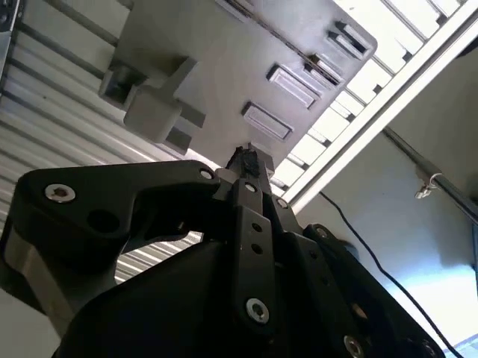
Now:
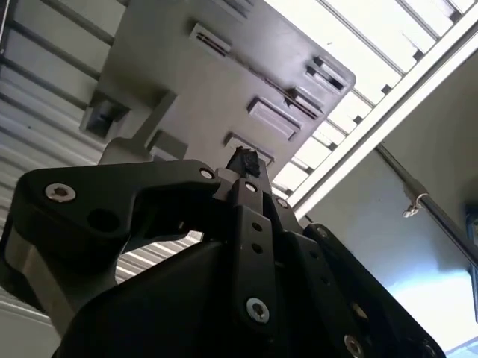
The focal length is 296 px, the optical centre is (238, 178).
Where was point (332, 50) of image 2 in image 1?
[354, 15]
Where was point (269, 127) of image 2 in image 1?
[289, 96]
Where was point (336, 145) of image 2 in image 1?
[354, 116]
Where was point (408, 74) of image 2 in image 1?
[431, 40]
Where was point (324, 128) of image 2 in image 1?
[343, 98]
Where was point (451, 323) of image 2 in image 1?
[454, 319]
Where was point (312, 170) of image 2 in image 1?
[329, 143]
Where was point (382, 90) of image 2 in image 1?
[403, 58]
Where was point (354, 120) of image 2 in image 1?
[373, 90]
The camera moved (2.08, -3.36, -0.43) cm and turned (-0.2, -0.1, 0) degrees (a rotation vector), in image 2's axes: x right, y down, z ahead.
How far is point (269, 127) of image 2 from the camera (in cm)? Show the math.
Same point in image 1: (289, 96)
Lens distortion: small
Corrected for the turn = (289, 96) rotated by (0.2, 0.1, 0) degrees = (290, 95)
Shift in y = 95 − 127 = -32 px
Pixels from centre = 95 − 178 = -83 px
Depth = (focal length × move down − pixels from centre × move ahead) / shift = (296 × (-3.36) − (-83) × (-0.43)) / (-32) = (-994.56 − 35.69) / (-32) = -1030.25 / (-32) = 32.2 cm
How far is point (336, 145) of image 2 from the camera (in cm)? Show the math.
Same point in image 1: (354, 116)
Lens distortion: small
Corrected for the turn = (354, 116) rotated by (0.2, 0.1, 0) degrees = (355, 115)
Shift in y = 115 − 145 = -30 px
Pixels from centre = 115 − 178 = -63 px
Depth = (focal length × move down − pixels from centre × move ahead) / shift = (296 × (-3.36) − (-63) × (-0.43)) / (-30) = (-994.56 − 27.09) / (-30) = -1021.65 / (-30) = 34.1 cm
